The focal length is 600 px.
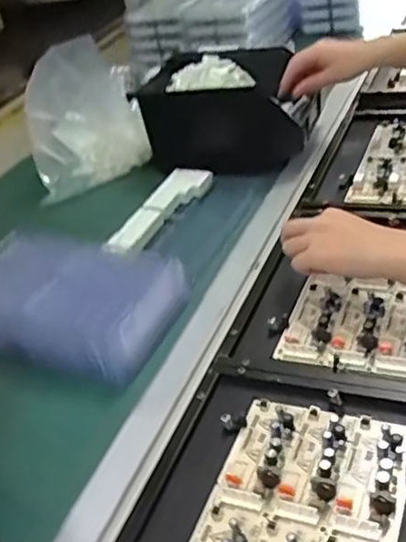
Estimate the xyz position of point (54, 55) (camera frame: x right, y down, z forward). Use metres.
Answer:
(-0.189, -0.273, 0.814)

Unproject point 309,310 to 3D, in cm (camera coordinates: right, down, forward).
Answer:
(10.5, 3.9, 58.1)

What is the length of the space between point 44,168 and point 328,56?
1.325ft

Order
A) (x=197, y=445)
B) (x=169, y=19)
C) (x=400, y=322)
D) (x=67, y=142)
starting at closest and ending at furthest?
(x=197, y=445)
(x=400, y=322)
(x=67, y=142)
(x=169, y=19)

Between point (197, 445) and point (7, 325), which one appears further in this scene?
point (7, 325)

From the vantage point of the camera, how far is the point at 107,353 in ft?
1.757

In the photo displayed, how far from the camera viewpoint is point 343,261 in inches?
20.72

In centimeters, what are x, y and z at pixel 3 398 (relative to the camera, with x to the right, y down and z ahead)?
(-18.7, 12.0, 55.8)

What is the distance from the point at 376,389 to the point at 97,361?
0.807 ft

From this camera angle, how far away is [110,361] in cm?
53.6

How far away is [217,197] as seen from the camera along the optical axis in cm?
77.3

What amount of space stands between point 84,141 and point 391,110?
467mm

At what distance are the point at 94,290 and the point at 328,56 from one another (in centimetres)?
43.7

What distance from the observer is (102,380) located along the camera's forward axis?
0.540 metres

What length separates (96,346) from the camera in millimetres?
536

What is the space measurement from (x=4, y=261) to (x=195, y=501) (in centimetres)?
33.6

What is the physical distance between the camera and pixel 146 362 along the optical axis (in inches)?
21.77

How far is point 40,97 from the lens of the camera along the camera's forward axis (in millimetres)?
839

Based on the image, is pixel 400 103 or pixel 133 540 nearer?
pixel 133 540

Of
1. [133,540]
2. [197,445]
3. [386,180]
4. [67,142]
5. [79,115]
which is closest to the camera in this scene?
[133,540]

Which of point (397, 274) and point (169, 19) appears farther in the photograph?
point (169, 19)

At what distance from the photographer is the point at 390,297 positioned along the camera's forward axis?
566mm

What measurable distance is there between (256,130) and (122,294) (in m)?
0.325
